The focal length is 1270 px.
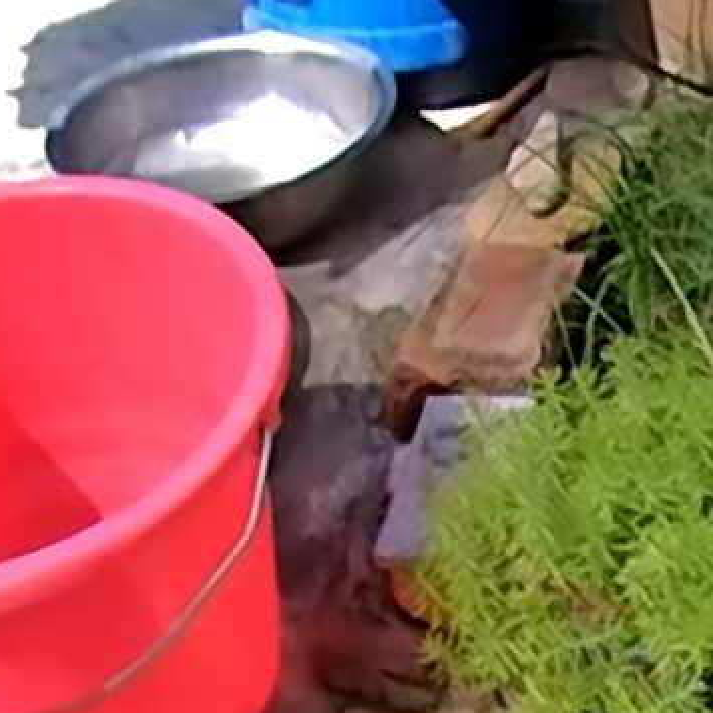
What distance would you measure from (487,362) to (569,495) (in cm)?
30.2

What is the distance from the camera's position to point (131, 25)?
1588 mm

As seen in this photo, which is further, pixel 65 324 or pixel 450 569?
pixel 65 324

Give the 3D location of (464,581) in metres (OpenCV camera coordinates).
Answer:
(0.063, 0.135, 0.777)

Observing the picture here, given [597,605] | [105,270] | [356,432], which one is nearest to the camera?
[597,605]

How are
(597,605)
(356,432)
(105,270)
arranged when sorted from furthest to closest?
(356,432)
(105,270)
(597,605)

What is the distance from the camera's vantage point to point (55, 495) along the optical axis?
0.99 m

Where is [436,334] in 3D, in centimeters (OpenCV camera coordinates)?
(6.5, -1.8, 107.3)

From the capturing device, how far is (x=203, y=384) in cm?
100.4

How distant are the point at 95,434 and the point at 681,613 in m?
0.48

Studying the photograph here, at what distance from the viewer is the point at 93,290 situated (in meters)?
0.91

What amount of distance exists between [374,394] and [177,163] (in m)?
0.43

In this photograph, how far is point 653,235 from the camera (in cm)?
117.7

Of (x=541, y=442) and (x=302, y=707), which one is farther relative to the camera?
(x=302, y=707)

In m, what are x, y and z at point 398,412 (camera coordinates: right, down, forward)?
(0.032, 0.045, 1.033)

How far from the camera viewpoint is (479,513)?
2.574 feet

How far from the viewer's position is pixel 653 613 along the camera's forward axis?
2.355ft

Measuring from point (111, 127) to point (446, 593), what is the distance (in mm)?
745

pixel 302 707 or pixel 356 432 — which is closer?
pixel 302 707

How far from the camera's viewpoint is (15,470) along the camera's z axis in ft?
3.17

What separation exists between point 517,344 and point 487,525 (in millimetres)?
301

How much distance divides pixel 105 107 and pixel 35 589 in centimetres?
80.5

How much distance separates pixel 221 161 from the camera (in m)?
1.44
